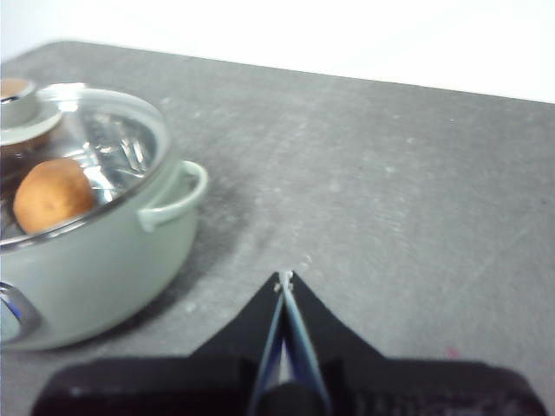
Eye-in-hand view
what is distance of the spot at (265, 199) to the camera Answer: 0.49 meters
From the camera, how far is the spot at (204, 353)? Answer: 0.08 meters
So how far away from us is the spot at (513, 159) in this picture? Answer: 0.54 meters
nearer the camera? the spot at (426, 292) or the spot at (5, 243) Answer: The spot at (5, 243)
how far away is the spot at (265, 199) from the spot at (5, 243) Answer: 0.29 meters
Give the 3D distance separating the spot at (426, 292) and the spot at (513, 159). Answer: 0.28 meters
